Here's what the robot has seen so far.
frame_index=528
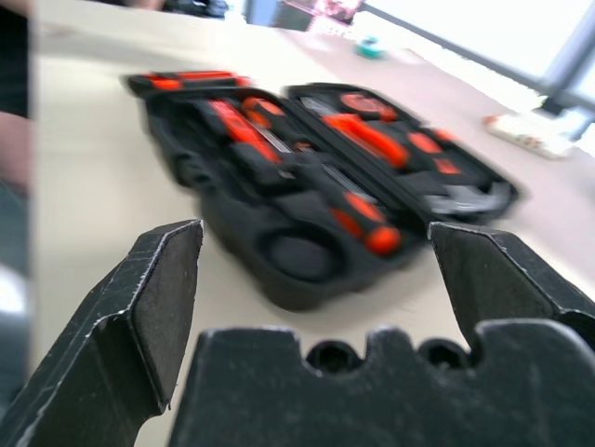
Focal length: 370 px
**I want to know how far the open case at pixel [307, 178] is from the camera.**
28.0 centimeters

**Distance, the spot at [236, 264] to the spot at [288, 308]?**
4.6 centimeters

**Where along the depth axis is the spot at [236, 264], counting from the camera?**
23.1 centimeters

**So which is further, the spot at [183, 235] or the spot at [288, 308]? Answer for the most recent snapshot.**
the spot at [288, 308]

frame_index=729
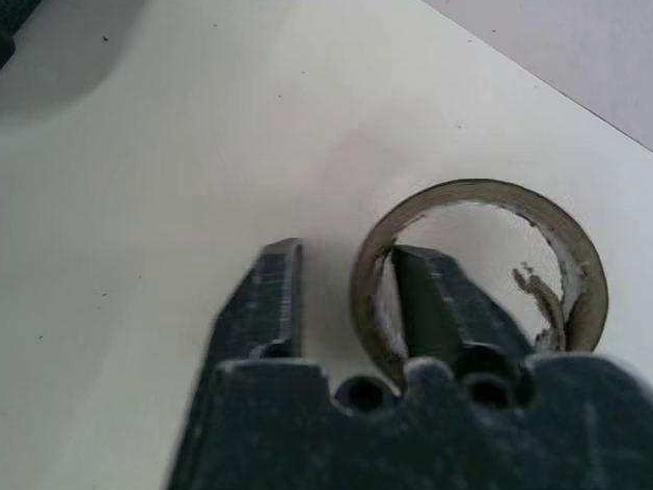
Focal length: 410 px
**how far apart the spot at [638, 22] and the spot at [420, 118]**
11.0 centimeters

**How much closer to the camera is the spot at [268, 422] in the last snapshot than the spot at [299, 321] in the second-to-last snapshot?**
15.5 centimeters

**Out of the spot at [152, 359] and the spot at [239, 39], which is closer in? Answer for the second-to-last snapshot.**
the spot at [152, 359]

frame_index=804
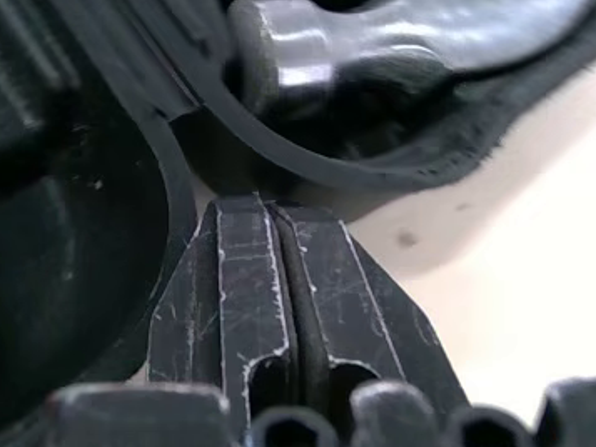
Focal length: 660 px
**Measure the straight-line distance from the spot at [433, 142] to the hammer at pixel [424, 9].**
2.9 centimeters

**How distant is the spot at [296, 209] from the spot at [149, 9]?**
4.3 centimeters

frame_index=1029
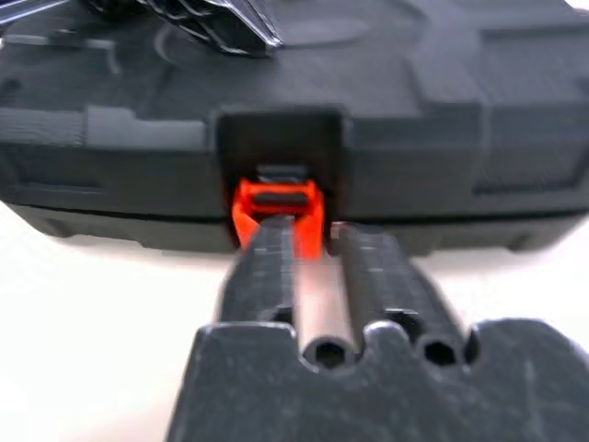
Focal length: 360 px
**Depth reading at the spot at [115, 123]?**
10.4 centimeters

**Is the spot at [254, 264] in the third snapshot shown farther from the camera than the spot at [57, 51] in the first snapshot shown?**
no

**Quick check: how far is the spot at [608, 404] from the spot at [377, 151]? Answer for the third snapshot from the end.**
8.5 centimeters

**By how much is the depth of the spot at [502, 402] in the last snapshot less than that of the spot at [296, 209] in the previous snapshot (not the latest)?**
5.4 centimeters

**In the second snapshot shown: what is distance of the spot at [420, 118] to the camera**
12.6 centimeters

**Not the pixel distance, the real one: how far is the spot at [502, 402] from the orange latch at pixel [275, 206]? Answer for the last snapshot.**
8.2 centimeters

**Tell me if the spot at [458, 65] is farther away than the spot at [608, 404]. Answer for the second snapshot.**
yes

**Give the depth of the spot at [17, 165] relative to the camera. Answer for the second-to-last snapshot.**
10.7 centimeters

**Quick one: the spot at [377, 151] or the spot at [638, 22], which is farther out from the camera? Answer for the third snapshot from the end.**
the spot at [638, 22]

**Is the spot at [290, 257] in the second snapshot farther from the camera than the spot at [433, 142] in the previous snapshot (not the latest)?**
no

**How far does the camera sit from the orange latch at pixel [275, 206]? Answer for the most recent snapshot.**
11.6 centimeters

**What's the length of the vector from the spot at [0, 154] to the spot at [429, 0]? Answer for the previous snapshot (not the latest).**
8.8 centimeters

